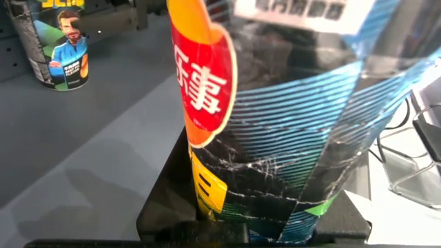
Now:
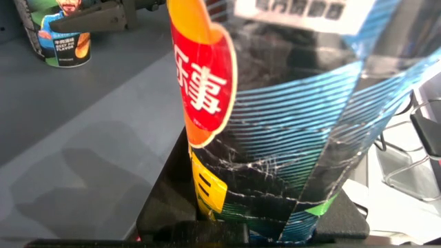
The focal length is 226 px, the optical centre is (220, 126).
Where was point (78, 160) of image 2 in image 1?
[82, 178]
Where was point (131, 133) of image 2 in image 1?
[132, 150]
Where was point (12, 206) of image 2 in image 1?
[17, 225]
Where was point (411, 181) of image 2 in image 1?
[418, 188]
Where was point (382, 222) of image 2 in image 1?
[391, 232]
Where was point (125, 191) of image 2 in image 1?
[127, 208]
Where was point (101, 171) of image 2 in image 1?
[104, 188]
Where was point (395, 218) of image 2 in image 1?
[404, 226]
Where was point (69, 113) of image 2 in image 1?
[73, 132]
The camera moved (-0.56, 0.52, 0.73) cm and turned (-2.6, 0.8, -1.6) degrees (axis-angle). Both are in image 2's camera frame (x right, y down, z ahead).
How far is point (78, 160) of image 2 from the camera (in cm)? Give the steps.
Match in image 1: (82, 178)
Lens distortion: small
With the camera's turn undone = (82, 178) rotated by (2.6, -0.8, 1.6) degrees = (78, 164)
Disparity in y = 164 - 160 = 4 px, too small to triangulate
Estimated depth ≈ 23.2 cm
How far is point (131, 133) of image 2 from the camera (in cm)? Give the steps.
Match in image 1: (132, 150)
Lens distortion: small
With the camera's turn undone = (132, 150) rotated by (2.6, -0.8, 1.6) degrees = (128, 137)
Disparity in y = 137 - 133 = 4 px, too small to triangulate
Estimated depth ≈ 27.6 cm
